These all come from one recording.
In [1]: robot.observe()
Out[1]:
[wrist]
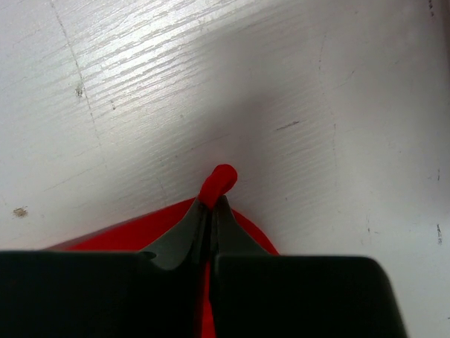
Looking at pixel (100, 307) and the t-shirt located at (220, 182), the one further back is the t-shirt located at (220, 182).
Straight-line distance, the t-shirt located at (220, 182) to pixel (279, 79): 5.5 cm.
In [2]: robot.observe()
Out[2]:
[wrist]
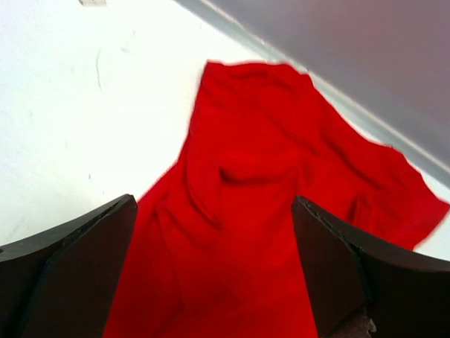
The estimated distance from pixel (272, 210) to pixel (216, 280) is 7.7 cm.
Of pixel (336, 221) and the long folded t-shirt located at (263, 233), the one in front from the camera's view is pixel (336, 221).
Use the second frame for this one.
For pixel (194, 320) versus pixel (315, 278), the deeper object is pixel (194, 320).
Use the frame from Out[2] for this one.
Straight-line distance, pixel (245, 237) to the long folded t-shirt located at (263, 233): 1.7 cm.
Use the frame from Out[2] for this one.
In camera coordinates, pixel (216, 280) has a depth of 24.0 cm.
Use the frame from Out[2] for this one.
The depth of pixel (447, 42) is 22.5 cm.
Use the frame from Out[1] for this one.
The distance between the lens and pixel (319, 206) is 15.4 cm.
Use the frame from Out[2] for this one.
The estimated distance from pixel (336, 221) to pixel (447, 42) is 21.4 cm.
